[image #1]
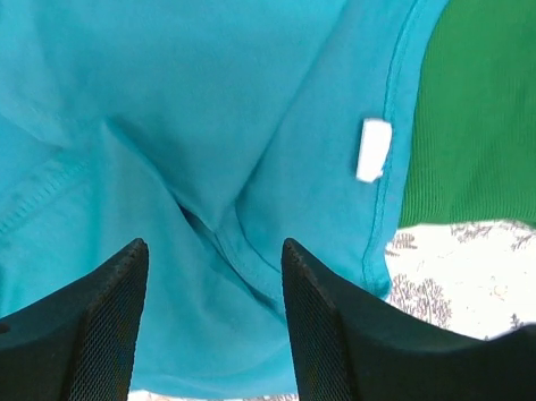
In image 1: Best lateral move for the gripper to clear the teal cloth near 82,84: right.
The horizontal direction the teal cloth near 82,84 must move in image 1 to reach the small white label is right.
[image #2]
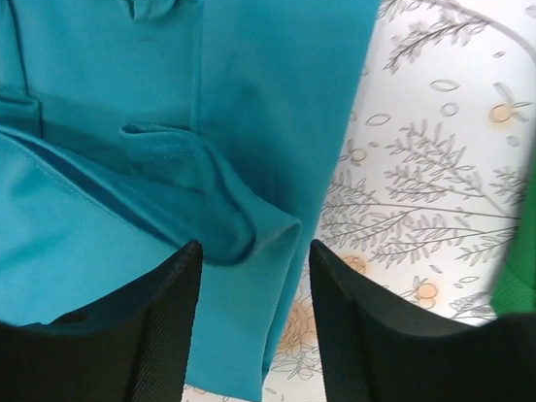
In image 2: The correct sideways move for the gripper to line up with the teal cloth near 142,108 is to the left.
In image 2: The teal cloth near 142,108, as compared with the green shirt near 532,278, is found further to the left in the image.
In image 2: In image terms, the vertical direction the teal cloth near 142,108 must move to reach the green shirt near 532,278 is down.
